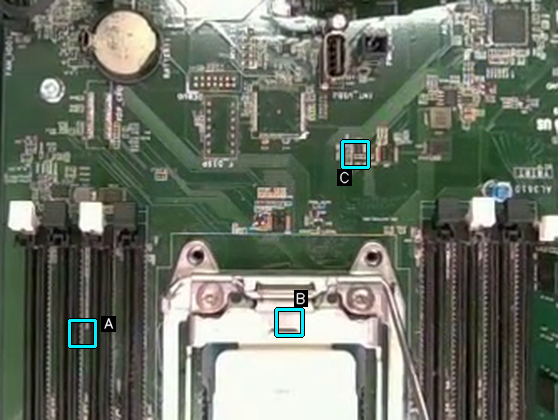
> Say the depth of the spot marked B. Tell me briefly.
Maybe 20.3 centimetres.
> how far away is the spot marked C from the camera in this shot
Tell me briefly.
21.1 centimetres, roughly.
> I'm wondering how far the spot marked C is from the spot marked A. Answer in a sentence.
I get 10.2 centimetres.
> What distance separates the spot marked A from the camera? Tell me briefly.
About 20.5 centimetres from the camera.
